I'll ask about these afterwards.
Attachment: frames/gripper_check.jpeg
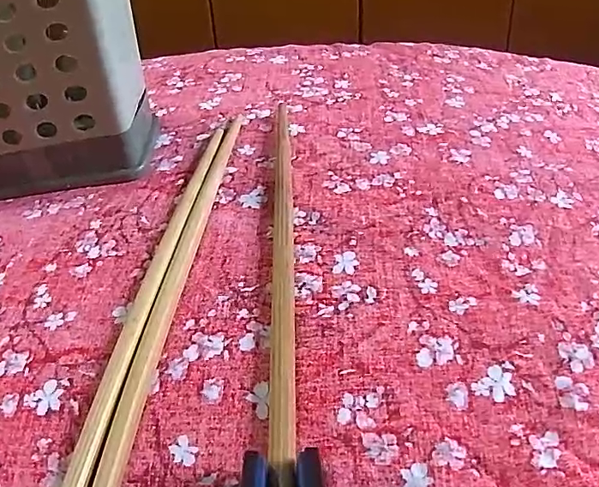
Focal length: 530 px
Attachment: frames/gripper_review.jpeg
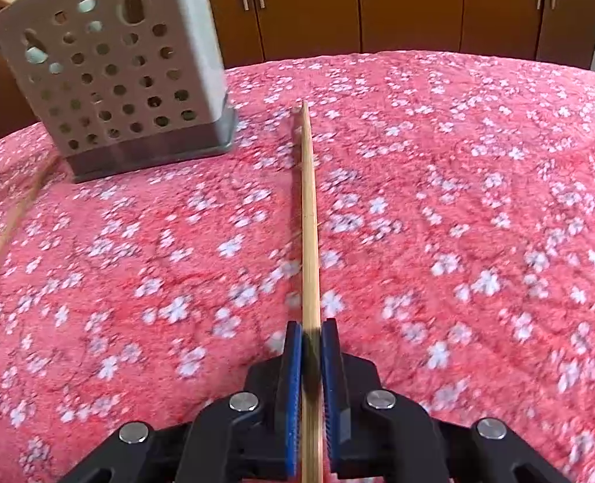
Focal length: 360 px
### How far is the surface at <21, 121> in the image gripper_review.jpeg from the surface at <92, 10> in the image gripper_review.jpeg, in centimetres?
186.5 cm

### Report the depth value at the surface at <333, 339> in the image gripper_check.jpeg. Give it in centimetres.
15.5 cm

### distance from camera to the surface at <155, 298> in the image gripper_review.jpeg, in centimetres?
15.1 cm

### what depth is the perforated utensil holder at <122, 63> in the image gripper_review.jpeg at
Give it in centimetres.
16.6 cm

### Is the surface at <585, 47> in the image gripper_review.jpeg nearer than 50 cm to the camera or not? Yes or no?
no

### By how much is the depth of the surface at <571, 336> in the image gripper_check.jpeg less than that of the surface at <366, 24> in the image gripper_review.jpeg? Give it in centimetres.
100.2 cm

